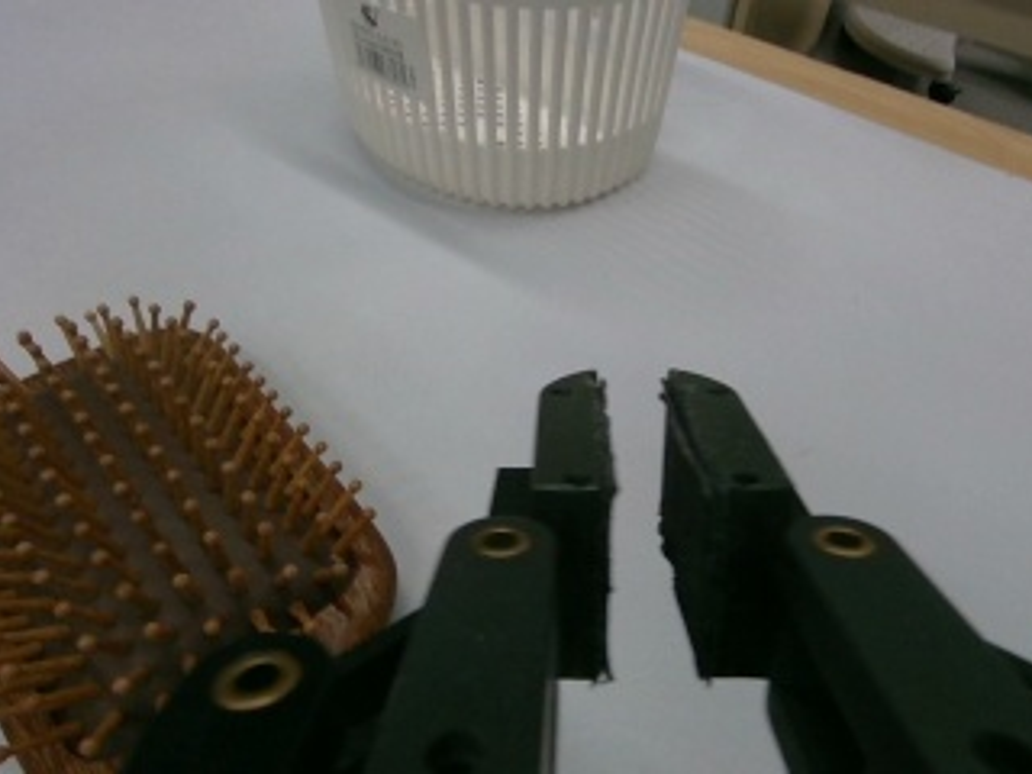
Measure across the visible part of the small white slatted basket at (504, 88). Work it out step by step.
True span ≈ 12.8 cm
Opposite edges: (349, 103), (662, 103)
Span in the image = 662 − 349 = 313 px
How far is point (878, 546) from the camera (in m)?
0.069
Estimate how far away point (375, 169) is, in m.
0.305
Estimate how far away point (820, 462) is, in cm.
21.7
